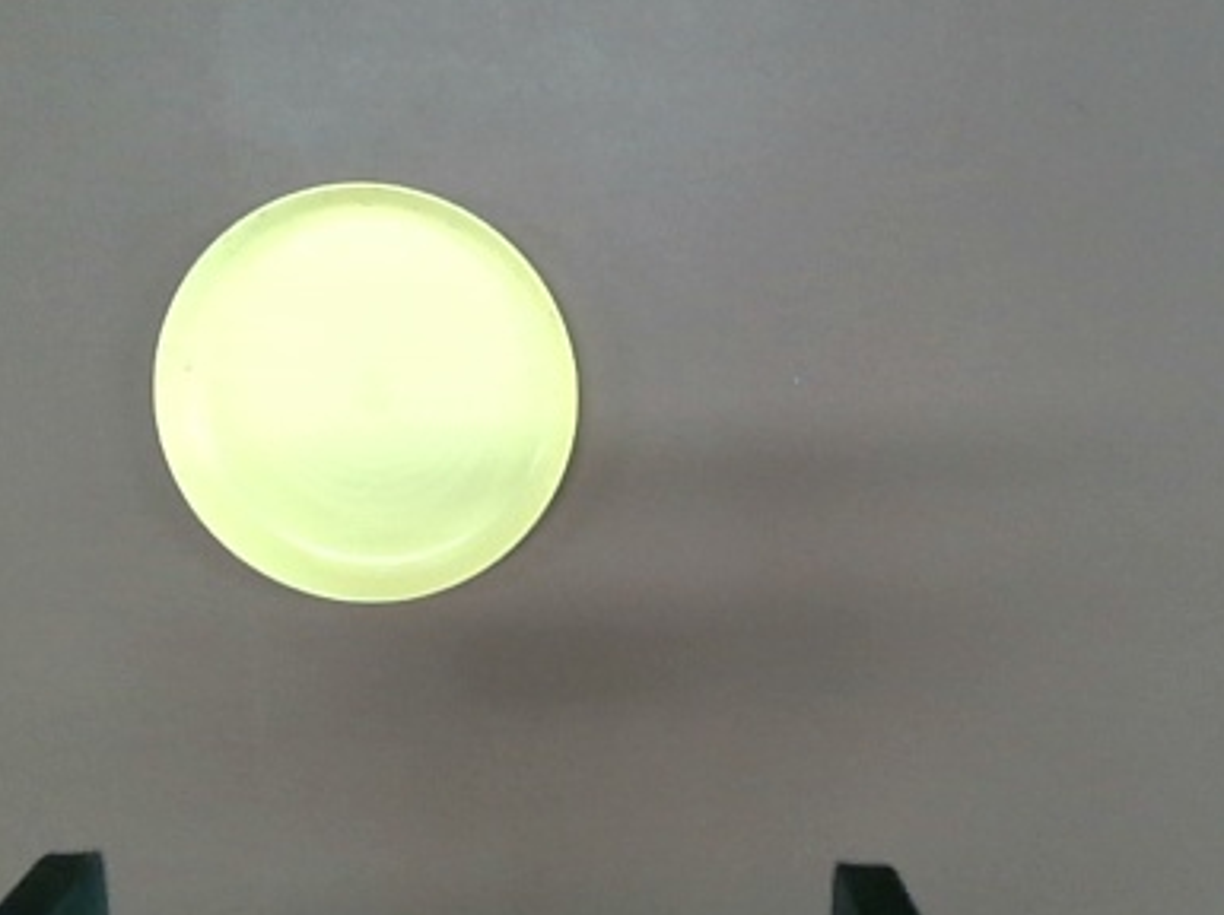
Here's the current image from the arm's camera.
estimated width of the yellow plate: 7.3 in.
